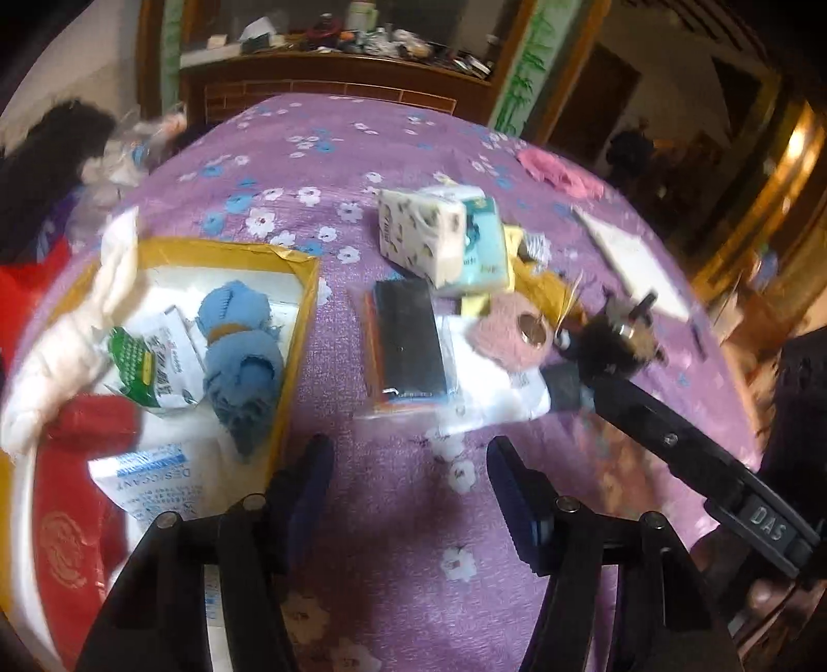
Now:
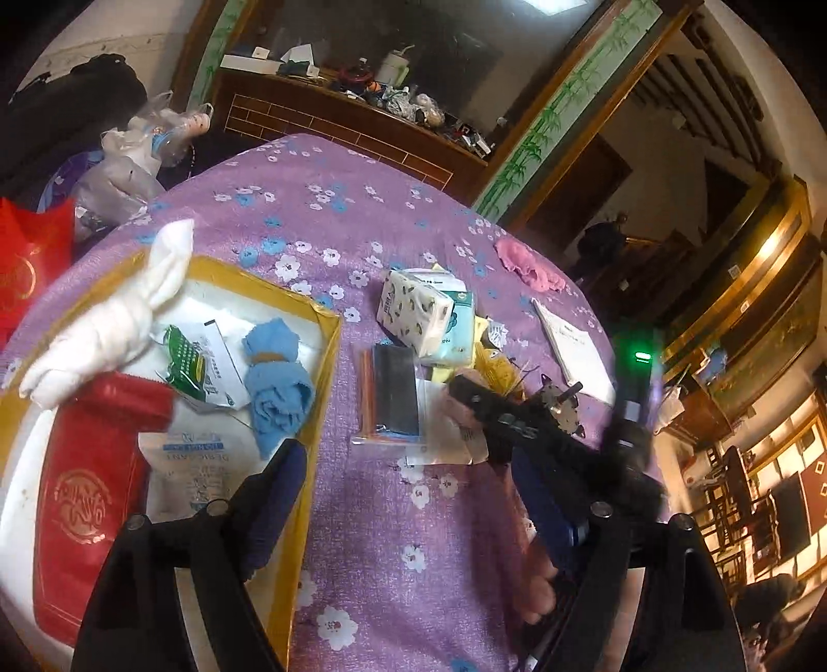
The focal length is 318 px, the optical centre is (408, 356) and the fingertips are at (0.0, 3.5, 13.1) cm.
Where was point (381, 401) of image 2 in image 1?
[389, 357]
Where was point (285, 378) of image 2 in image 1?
[233, 355]
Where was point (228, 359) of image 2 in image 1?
[190, 346]
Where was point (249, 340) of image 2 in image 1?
[201, 317]
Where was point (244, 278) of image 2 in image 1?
[195, 246]
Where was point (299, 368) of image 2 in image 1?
[260, 336]
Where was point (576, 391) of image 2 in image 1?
[649, 304]
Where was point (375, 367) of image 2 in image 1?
[378, 313]
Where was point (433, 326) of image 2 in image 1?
[444, 243]
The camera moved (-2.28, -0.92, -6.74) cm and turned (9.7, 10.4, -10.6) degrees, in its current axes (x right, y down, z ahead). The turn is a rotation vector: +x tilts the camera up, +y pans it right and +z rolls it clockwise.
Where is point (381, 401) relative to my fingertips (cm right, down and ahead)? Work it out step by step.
In image 1: (389, 357)
Lens distortion: small
Without the rotation = (389, 357) rotated by (-9.7, -10.4, 10.6) degrees = (324, 403)
Shift in x = 324 - 381 = -57 px
Pixels from centre = 324 - 408 = -84 px
Depth = (focal length · move right - pixels from centre · move ahead) / shift = (318 · (-2.28) - (-84) · (-6.74)) / (-57) = (-725.04 - 566.16) / (-57) = -1291.2 / (-57) = 22.7 cm
Right of the camera = (x - centre x) · depth / focal length = (381 - 408) · 22.7 / 318 = -1.9 cm
Down from the camera = (y - centre y) · depth / focal length = (401 - 356) · 22.7 / 318 = 3.2 cm
Offset = (right, down, depth) - fingertips = (-1.9, 3.2, 22.7) - (0.0, 3.5, 13.1) = (-1.9, -0.3, 9.6) cm
Is that point where the fingertips would close? no
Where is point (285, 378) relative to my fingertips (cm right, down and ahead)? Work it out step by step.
In image 1: (233, 355)
Lens distortion: noticeable, but triangulation still works here
Without the rotation = (233, 355) rotated by (-9.7, -10.4, 10.6) degrees = (146, 370)
Shift in x = 146 - 285 = -139 px
Pixels from centre = 146 - 408 = -262 px
Depth = (focal length · move right - pixels from centre · move ahead) / shift = (318 · (-2.28) - (-262) · (-6.74)) / (-139) = (-725.04 - 1765.88) / (-139) = -2490.92 / (-139) = 17.9 cm
Right of the camera ≈ -7.3 cm
Down from the camera ≈ 1.3 cm
Offset = (right, down, depth) - fingertips = (-7.3, 1.3, 17.9) - (0.0, 3.5, 13.1) = (-7.3, -2.2, 4.8) cm
Is that point where the fingertips would close? no
